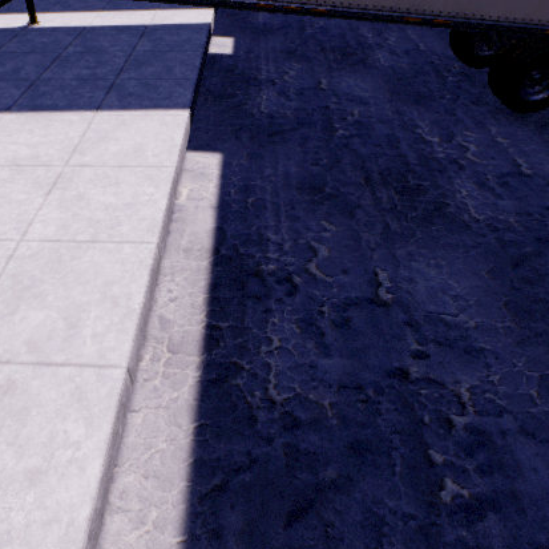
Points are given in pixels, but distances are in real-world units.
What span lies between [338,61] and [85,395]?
834 cm

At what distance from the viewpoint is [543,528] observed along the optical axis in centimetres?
304

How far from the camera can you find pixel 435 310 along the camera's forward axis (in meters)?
4.25

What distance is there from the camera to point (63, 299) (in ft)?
10.3

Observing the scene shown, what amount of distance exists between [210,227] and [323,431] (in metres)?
2.42

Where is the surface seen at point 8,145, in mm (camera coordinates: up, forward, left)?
(1550, 4672, 3197)

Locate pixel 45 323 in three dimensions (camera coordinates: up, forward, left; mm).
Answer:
(-364, 2972, 1697)

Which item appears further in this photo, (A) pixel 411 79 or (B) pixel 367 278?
(A) pixel 411 79

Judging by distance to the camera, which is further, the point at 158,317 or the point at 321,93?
the point at 321,93

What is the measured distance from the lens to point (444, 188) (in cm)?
578

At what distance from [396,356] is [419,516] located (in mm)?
1212

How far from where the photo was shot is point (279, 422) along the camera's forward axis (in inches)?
127

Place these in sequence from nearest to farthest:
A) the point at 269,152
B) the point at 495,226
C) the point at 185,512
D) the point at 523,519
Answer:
the point at 185,512, the point at 523,519, the point at 495,226, the point at 269,152

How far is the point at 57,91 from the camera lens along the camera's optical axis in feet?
19.0

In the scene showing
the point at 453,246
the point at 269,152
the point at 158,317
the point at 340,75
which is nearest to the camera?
the point at 158,317

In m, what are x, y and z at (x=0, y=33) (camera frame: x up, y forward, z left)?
(4.75, 7.55, 5.40)

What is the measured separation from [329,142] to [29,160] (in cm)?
405

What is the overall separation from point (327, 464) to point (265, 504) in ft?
1.71

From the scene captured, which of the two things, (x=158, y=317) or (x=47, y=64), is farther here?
(x=47, y=64)

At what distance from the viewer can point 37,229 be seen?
3678 mm

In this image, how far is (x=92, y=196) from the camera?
13.4 feet

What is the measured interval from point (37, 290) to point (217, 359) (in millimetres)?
1550

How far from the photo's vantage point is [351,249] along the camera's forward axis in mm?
4707
